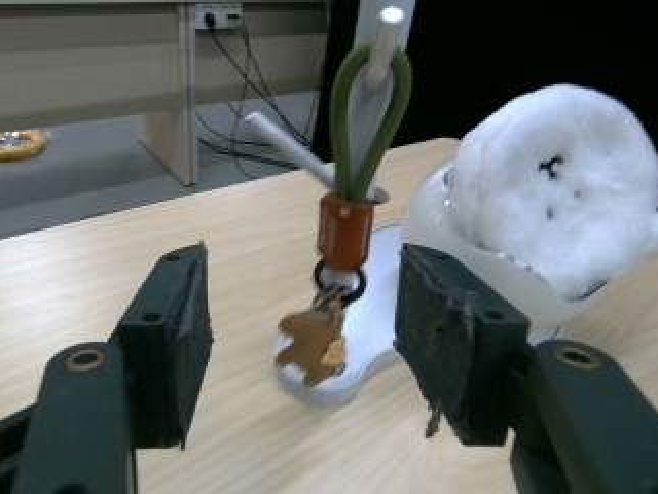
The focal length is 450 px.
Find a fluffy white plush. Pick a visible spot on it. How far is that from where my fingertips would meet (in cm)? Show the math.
Where the fingertips would meet: at (307, 276), depth ≈ 11.4 cm
Fluffy white plush: at (556, 173), depth ≈ 28.0 cm
Forward = object depth - fingertip depth = 28.0 - 11.4 = 16.6 cm
Right of the fingertips ≈ 17.2 cm
Down from the fingertips ≈ -5.4 cm
Total distance = sqrt(forward^2 + right^2 + down^2) = sqrt(16.6^2 + 17.2^2 + (-5.4)^2) = 24.5 cm
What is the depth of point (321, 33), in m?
1.76
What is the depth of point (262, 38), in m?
1.64
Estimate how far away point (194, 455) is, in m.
0.24
